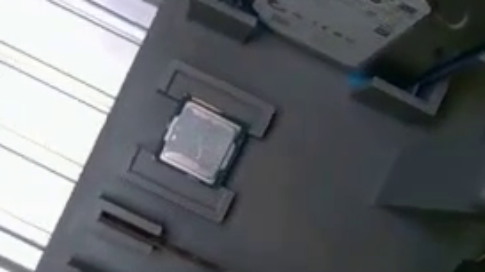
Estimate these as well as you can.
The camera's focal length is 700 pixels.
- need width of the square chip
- 3.4 centimetres
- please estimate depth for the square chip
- 34.5 centimetres
